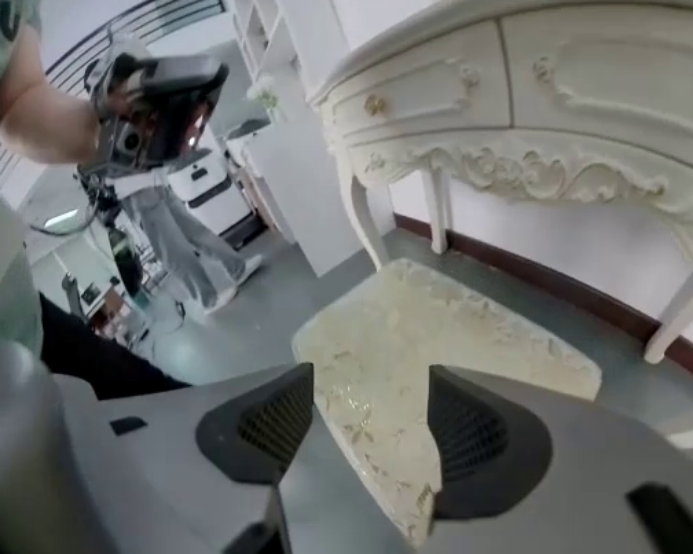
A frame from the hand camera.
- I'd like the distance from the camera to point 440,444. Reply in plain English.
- 79mm.
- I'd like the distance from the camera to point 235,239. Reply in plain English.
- 2184mm.
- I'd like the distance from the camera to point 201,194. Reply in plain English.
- 1919mm.
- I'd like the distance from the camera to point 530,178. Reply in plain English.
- 168mm.
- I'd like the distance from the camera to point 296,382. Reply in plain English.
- 83mm.
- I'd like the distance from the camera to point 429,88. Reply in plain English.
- 203mm.
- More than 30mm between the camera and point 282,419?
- Yes
